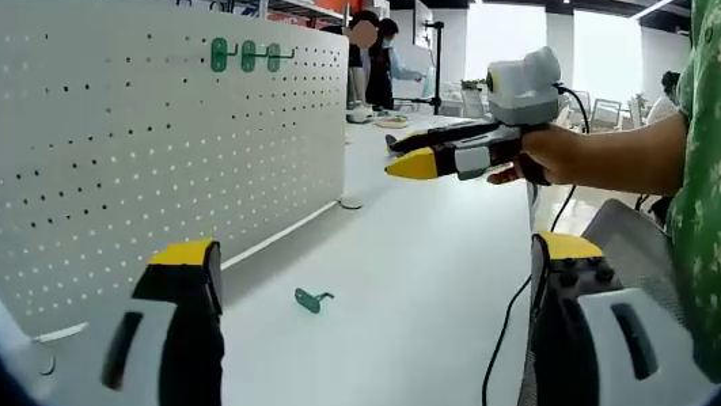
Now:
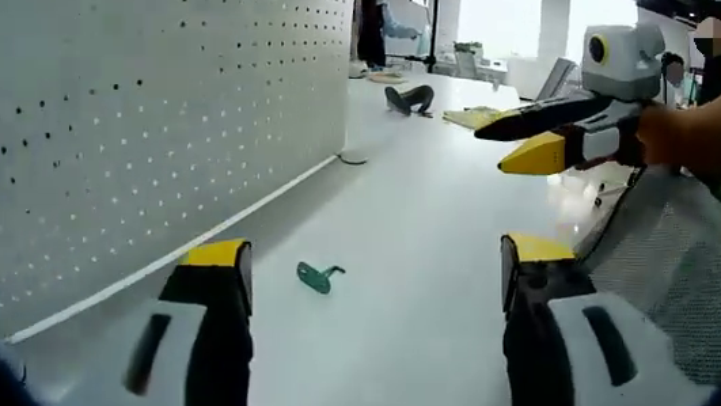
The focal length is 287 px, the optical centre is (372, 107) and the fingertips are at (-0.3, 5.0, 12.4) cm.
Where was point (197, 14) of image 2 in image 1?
[211, 92]
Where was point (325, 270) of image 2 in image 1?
[317, 295]
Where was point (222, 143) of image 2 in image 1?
[222, 198]
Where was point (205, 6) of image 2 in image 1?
[217, 84]
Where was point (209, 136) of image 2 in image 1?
[211, 192]
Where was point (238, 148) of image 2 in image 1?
[236, 203]
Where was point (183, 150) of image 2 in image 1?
[190, 203]
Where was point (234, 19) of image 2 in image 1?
[241, 94]
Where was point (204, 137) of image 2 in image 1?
[207, 193]
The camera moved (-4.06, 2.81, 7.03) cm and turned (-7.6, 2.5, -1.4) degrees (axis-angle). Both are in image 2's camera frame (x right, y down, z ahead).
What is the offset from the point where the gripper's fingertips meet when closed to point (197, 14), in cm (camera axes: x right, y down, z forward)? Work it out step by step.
In image 1: (211, 92)
Lens distortion: too large to triangulate
Depth ~ 24.1 cm
Right of the camera ~ -17.7 cm
Down from the camera ~ -9.5 cm
Offset = (right, down, depth) - fingertips = (-17.7, -9.5, 24.1) - (-0.3, 5.0, 12.4) = (-17.4, -14.5, 11.7) cm
Between the fingers? no
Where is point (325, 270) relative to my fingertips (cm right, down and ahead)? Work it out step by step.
In image 1: (317, 295)
Lens distortion: too large to triangulate
Depth ~ 27.6 cm
Right of the camera ~ -5.2 cm
Down from the camera ~ 17.9 cm
Offset = (right, down, depth) - fingertips = (-5.2, 17.9, 27.6) - (-0.3, 5.0, 12.4) = (-4.9, 12.9, 15.2) cm
Between the fingers? no
